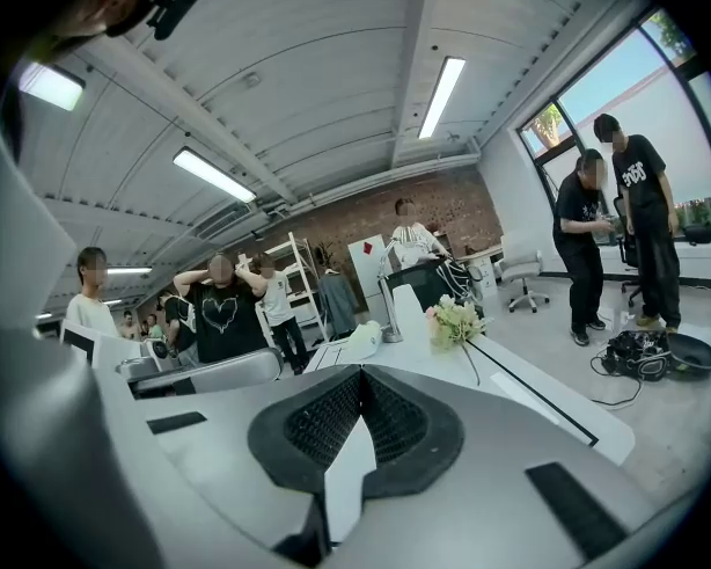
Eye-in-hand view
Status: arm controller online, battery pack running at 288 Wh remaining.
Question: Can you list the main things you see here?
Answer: People, desks, flowers, office chairs, ceiling lights, shelves, windows

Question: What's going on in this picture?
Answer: A wide fisheye view past a gripper shows several people standing around a bright office with white desks, chairs, a brick wall and large windows.

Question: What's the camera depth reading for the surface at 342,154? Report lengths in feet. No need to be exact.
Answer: 8 ft

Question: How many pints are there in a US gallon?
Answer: There are 8 pints in a US gallon.

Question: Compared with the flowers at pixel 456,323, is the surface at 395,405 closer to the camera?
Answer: yes

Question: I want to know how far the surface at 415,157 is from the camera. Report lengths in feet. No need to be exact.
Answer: 9 ft

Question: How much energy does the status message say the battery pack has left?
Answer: The battery pack has 288 Wh remaining.

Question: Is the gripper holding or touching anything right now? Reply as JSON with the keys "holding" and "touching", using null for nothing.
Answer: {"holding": null, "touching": null}

